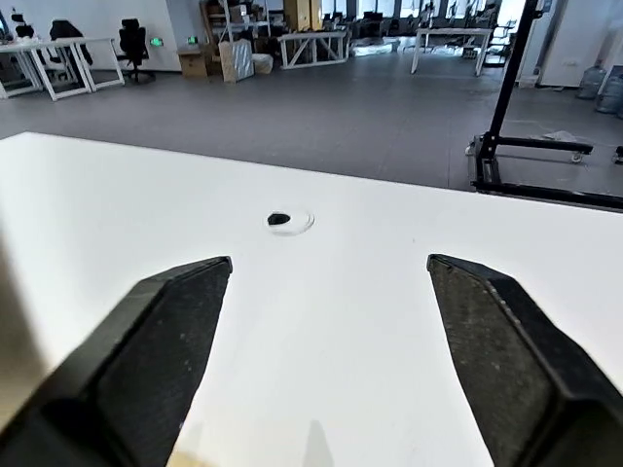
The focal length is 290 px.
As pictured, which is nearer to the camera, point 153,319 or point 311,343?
point 153,319

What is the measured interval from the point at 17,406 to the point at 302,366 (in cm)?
18.4

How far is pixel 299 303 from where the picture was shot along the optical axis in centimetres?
25.0

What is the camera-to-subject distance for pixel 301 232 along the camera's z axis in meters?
0.33

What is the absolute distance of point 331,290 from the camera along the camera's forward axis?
26.0 cm

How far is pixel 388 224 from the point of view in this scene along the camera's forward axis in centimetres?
34.0

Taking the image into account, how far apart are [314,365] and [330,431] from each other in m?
0.04

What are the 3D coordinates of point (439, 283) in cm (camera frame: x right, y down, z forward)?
(3.7, 1.1, 9.4)

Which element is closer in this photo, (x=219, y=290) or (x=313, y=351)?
(x=219, y=290)

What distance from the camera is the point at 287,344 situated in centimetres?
21.8

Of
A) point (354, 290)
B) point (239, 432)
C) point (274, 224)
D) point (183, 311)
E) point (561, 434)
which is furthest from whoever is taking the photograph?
point (274, 224)

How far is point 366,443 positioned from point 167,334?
0.15 meters

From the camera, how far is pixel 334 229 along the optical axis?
1.103 ft

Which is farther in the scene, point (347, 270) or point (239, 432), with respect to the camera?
point (347, 270)

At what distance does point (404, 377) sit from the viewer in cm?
19.7

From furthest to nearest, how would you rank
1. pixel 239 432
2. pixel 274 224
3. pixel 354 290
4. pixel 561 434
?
1. pixel 274 224
2. pixel 354 290
3. pixel 239 432
4. pixel 561 434

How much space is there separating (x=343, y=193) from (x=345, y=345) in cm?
23.5

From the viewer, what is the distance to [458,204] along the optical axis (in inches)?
14.56

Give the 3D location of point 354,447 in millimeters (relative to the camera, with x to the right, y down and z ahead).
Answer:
(18, 112, 167)

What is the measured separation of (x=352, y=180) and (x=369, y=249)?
16.2 cm

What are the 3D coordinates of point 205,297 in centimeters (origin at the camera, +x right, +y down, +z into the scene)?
(-3.3, 1.4, 8.3)

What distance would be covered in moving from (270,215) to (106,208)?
0.22m

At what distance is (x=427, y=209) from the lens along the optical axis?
0.36 meters
